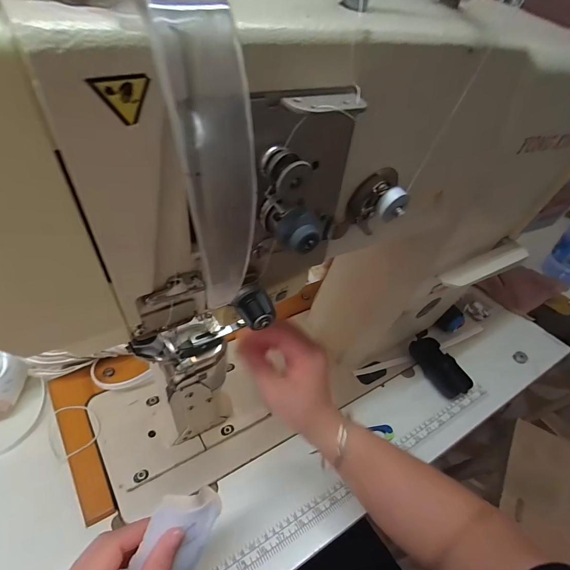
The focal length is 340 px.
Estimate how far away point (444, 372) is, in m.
0.544
